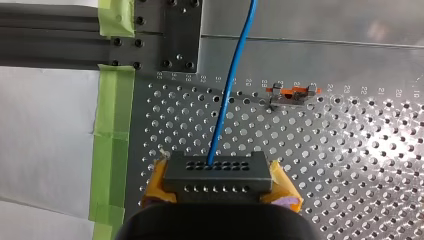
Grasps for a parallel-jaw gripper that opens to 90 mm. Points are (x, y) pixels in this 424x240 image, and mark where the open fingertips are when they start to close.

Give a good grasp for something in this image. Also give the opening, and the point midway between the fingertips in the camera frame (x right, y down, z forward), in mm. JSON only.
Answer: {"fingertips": [[287, 110], [289, 73]], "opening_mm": 31, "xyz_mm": [63, -30, 251]}

